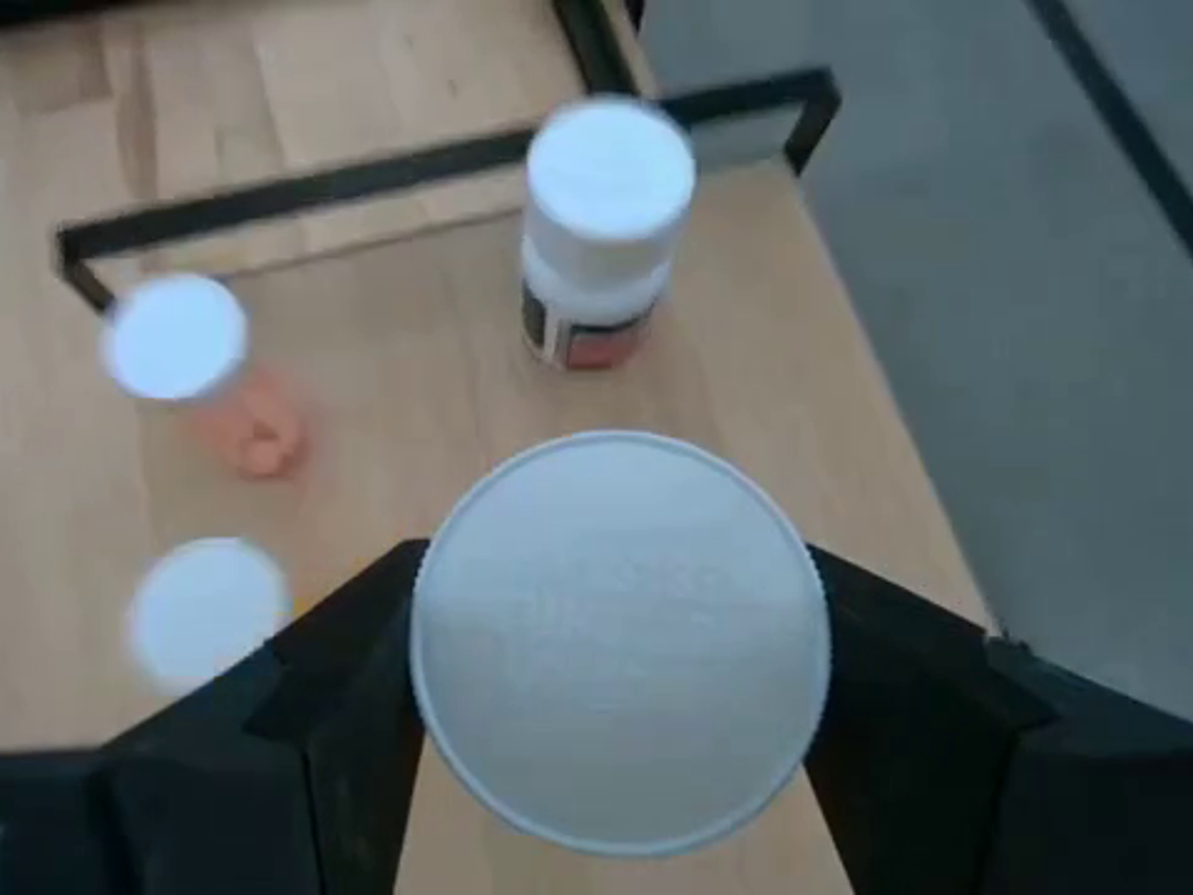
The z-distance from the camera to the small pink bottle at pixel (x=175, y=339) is 151 millimeters.
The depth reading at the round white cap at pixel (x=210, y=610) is 138 millimeters.
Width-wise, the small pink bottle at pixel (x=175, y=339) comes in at 21 millimeters.
